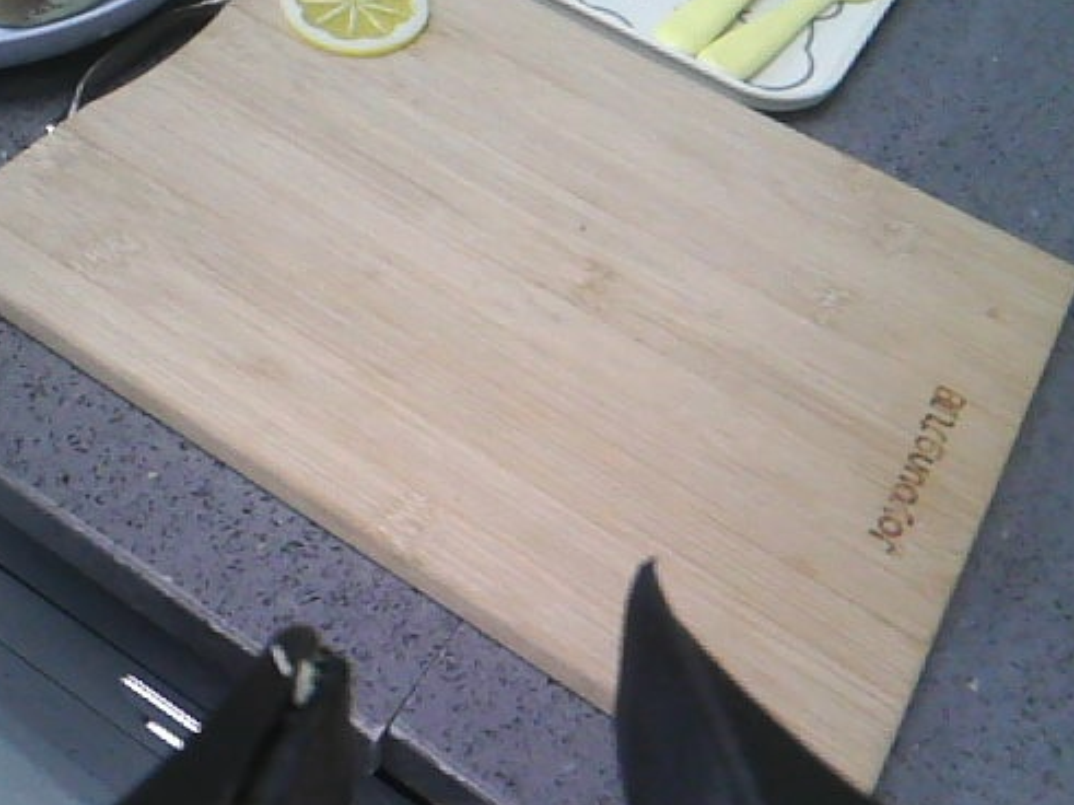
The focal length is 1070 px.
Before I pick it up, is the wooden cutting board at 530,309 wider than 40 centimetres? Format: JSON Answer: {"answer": false}
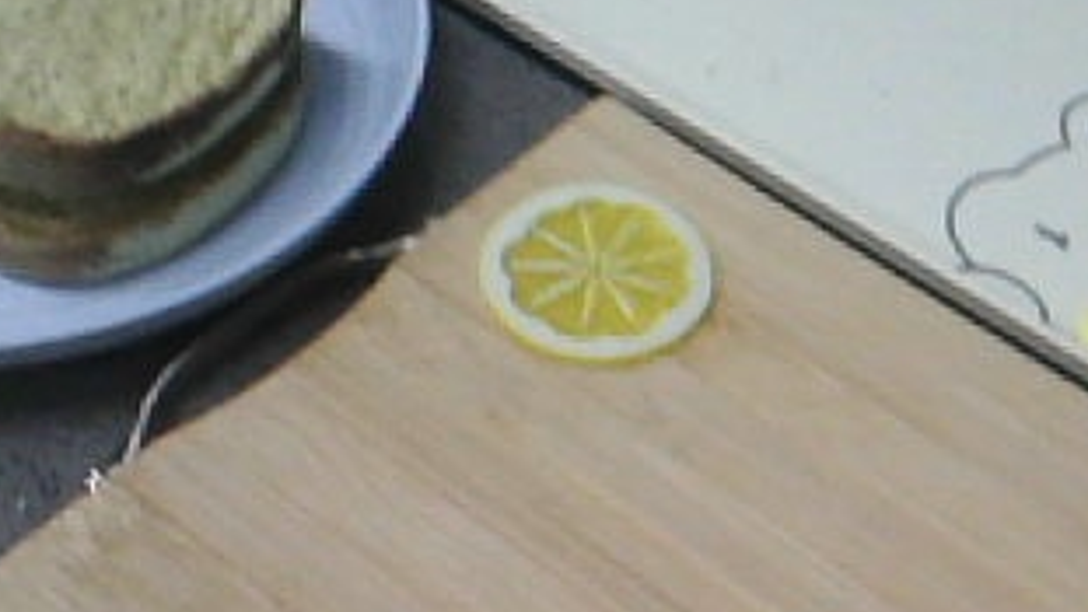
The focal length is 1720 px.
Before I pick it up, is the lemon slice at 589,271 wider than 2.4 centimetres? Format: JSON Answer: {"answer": true}
